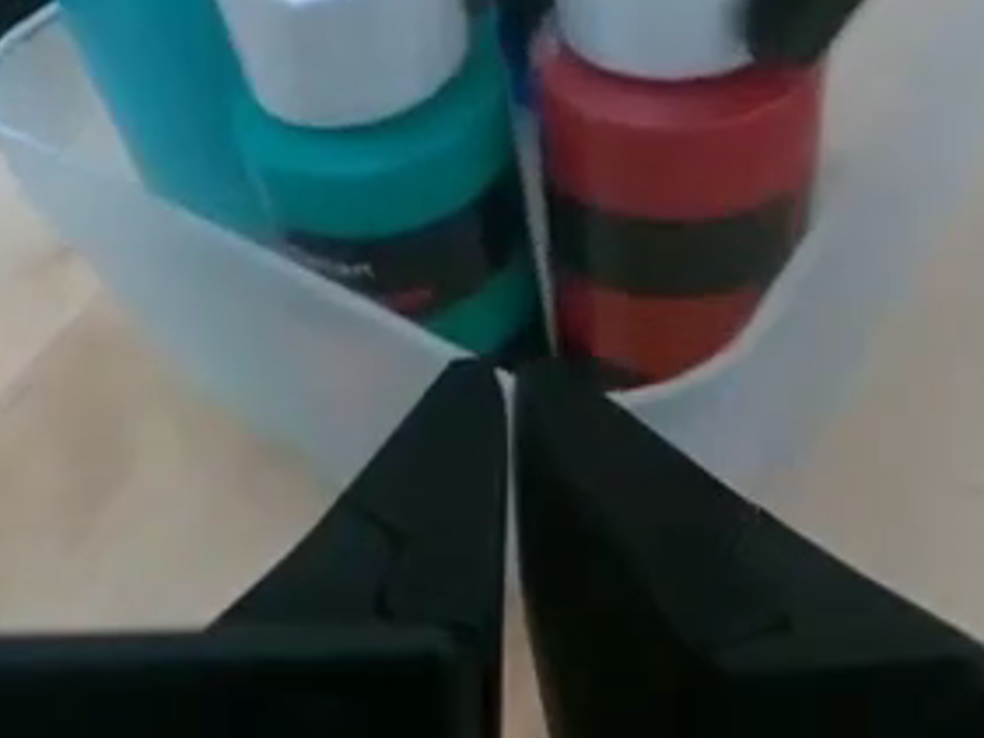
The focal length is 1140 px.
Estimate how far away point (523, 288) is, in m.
0.152
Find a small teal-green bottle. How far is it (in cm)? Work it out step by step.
Pixel: (372, 110)
Edges: (240, 139), (504, 84)
Apparent size = √((504 - 240)² + (139 - 84)²) = 270 px
Actual size ≈ 3.2 cm
Depth = focal length · actual size / apparent size = 1140 · 3.2 / 270 = 13.5 cm
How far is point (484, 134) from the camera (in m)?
0.134
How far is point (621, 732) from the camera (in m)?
0.073
